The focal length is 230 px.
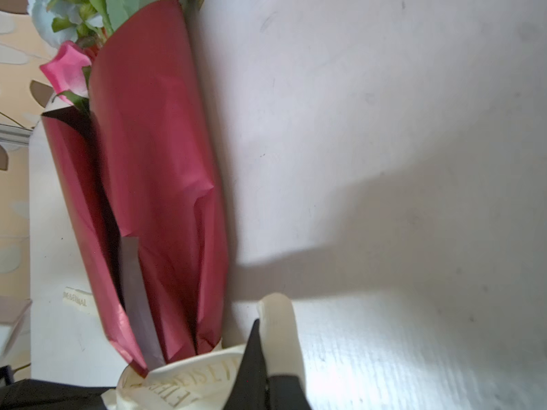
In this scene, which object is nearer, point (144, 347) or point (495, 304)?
point (495, 304)

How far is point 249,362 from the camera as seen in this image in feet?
0.23

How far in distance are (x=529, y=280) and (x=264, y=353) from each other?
94mm

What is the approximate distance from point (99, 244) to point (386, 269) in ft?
0.55

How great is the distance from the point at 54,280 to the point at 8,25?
405mm

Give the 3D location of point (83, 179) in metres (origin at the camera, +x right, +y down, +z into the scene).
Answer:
(-0.127, -0.016, 0.149)

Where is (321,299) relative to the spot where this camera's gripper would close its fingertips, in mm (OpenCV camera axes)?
(30, -1, 29)

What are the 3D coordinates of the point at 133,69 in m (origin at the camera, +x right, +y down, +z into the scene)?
(-0.091, -0.082, 0.144)

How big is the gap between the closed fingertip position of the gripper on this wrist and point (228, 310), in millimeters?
76

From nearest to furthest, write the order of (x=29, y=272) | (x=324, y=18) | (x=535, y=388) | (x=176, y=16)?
(x=535, y=388) → (x=324, y=18) → (x=176, y=16) → (x=29, y=272)

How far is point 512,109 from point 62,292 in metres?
0.57

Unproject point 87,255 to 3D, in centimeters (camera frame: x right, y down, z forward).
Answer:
(-12.3, 3.1, 14.9)

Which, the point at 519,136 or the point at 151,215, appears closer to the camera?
the point at 519,136

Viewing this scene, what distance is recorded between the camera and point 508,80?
8.5 cm

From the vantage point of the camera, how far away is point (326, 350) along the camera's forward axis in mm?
124

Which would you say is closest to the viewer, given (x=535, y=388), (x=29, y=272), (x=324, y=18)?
(x=535, y=388)

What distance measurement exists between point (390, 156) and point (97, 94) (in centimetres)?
17.7

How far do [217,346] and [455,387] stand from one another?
0.413 ft

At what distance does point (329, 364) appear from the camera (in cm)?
12.3

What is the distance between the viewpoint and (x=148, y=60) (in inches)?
5.74

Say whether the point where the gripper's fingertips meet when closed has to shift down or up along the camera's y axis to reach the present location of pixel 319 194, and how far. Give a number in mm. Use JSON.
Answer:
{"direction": "up", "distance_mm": 54}

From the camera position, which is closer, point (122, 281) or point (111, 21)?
point (122, 281)

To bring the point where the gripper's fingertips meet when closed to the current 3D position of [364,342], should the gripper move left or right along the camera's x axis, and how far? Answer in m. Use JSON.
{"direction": "right", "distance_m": 0.047}

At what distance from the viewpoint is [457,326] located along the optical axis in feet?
0.31

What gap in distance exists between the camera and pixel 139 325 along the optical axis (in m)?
0.13

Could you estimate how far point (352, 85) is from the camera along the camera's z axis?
0.11m

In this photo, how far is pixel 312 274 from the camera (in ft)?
0.42
